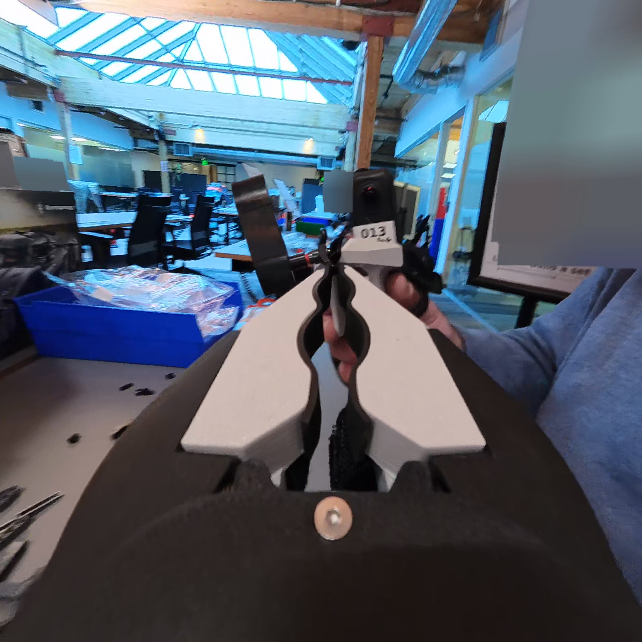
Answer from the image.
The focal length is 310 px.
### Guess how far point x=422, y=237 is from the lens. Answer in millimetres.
2148mm

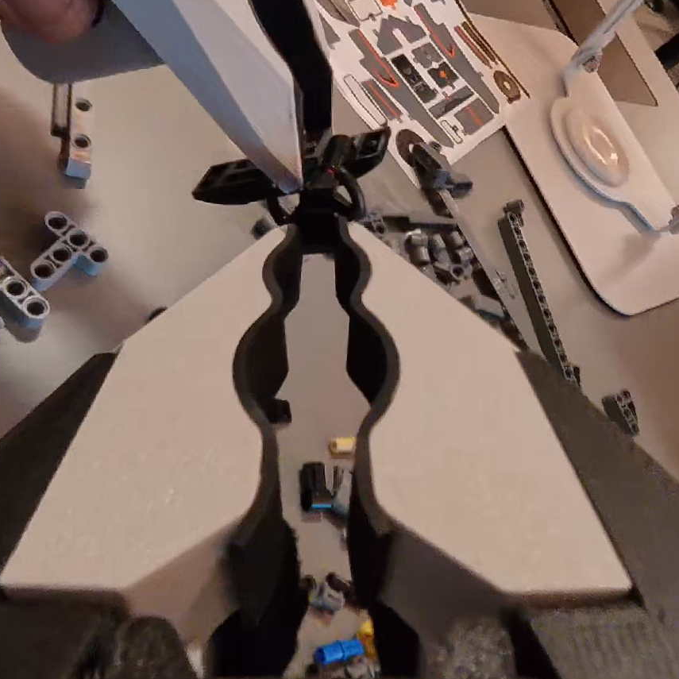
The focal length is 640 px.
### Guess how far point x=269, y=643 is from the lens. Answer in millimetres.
195mm

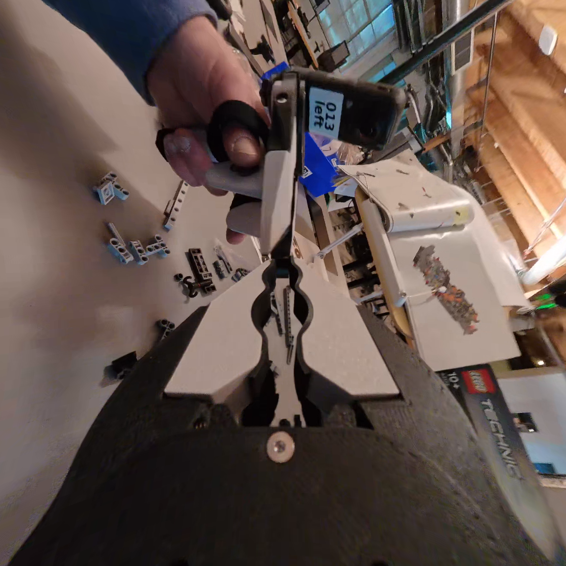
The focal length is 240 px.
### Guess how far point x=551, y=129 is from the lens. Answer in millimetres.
3596mm

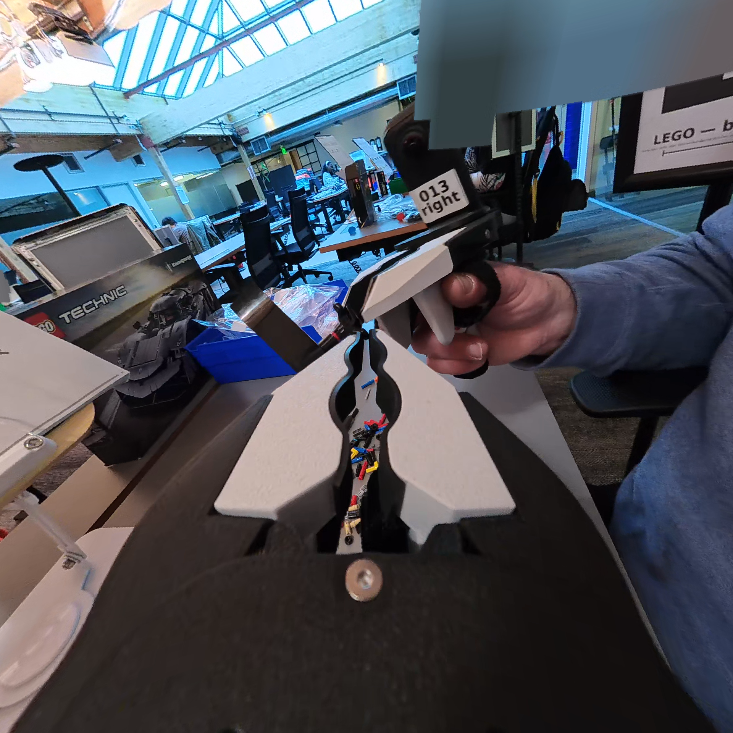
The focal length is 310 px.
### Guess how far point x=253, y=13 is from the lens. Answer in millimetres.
4851mm

